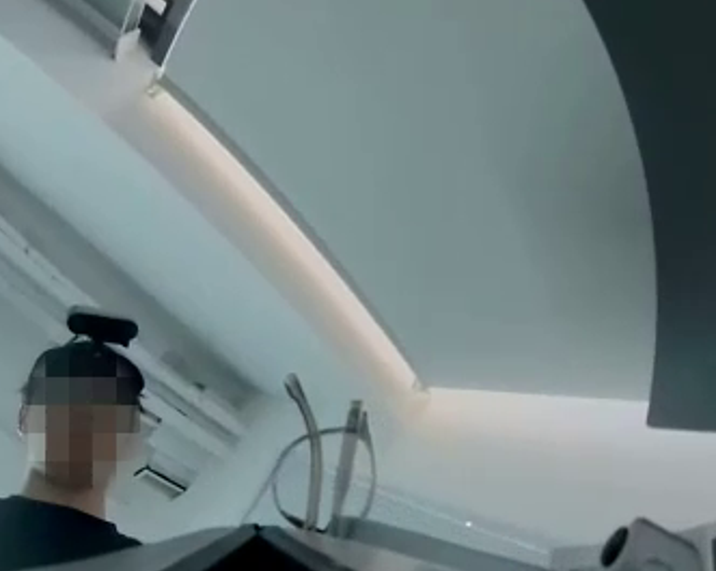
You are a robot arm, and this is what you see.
The surface at <136, 76> or the surface at <106, 268>: which one is nearer the camera?
surface at <136, 76>
Which is at less depth: the surface at <221, 126> or the surface at <29, 298>?
surface at <221, 126>
Distance of the surface at <363, 207> from the lens, in millimeters?
772
How long would a straight line from the surface at <400, 531> to the surface at <221, 126> be, in millimeters?
1277
Next: depth of the surface at <35, 253> minus depth of the surface at <400, 531>. (in millimeters)
223
What distance is there between the surface at <136, 76> and the surface at <106, 268>, in millimeters?
1166
How far is the surface at <363, 207> away from the surface at <35, 253>, in millimeters?
1558
